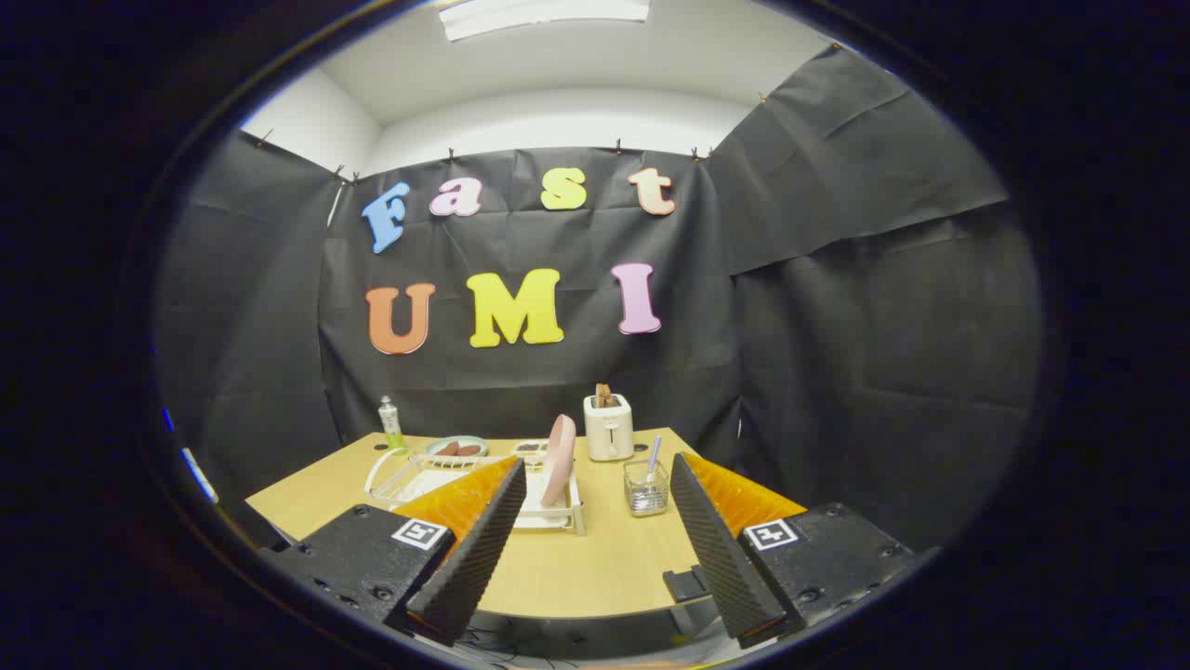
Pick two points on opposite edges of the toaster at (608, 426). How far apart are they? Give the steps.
True size ≈ 11.8 cm
Opposite edges: (586, 429), (631, 425)
Size in pixels = √((631 − 586)² + (429 − 425)²) = 45 px
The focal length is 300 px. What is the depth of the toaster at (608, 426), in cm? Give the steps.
Distance = focal length × true size / size in pixels = 300 × 11.8 / 45 = 78.7 cm
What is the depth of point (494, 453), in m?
0.766
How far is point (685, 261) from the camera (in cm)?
116.0
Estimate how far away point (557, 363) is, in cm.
107.6
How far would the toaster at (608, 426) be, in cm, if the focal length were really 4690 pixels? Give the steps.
Distance = focal length × true size / size in pixels = 4690 × 11.8 / 45 = 1229.8 cm
